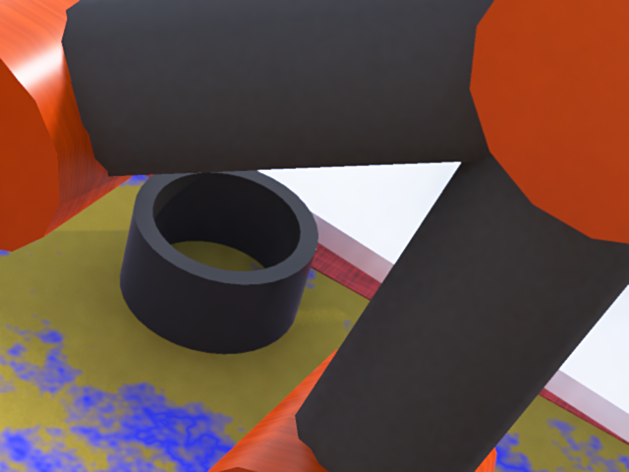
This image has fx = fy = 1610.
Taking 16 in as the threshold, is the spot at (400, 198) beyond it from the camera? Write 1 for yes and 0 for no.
1
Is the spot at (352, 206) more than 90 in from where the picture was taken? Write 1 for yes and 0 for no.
0
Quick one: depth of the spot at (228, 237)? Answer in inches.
34.1 in.
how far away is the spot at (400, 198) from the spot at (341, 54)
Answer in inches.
17.4 in.
